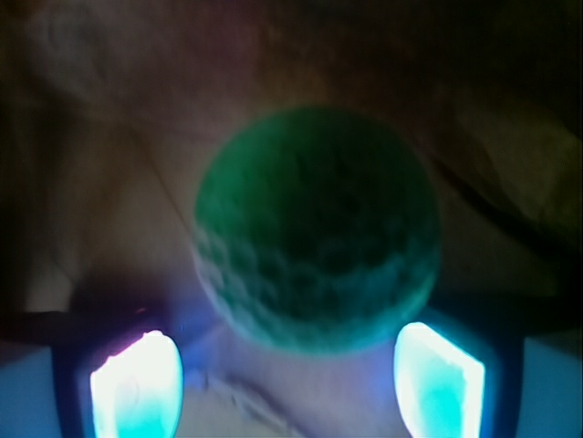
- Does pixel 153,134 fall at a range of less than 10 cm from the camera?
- yes
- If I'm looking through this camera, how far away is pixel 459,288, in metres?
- 0.064 m
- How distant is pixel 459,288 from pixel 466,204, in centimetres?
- 1.9 cm
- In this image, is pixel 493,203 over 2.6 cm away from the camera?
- yes
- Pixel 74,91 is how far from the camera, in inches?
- 2.7 in
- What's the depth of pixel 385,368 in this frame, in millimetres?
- 63 mm
